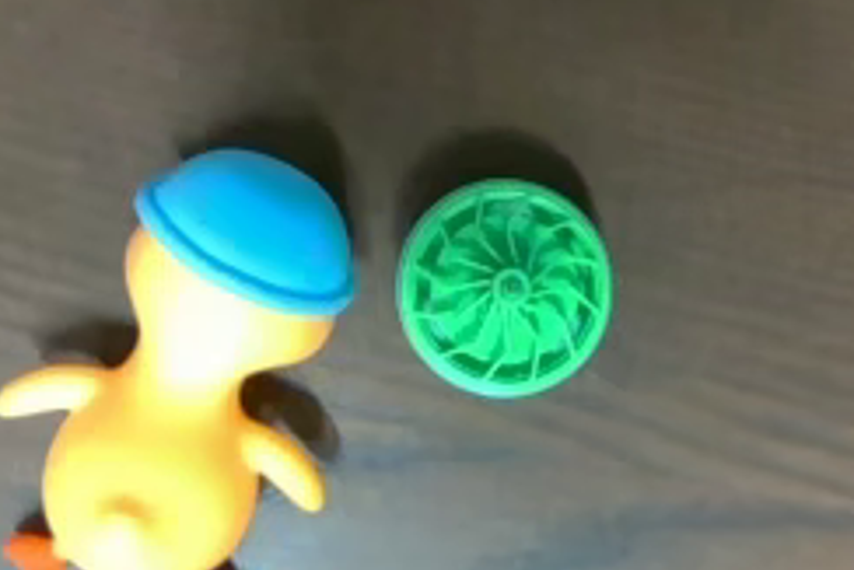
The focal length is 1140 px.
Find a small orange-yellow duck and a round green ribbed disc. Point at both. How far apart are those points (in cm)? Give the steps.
Small orange-yellow duck: at (166, 459), depth: about 25.3 cm
Round green ribbed disc: at (509, 267), depth: about 26.9 cm
Difference in the image plane: about 8.9 cm
Depth difference = 26.9 - 25.3 = 1.6 cm
Total distance = sqrt(difference in the image plane^2 + depth difference^2) = sqrt(8.9^2 + 1.6^2) = 9.0 cm
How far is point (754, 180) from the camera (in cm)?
29.7
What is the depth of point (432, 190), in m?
0.294
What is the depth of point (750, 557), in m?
0.299
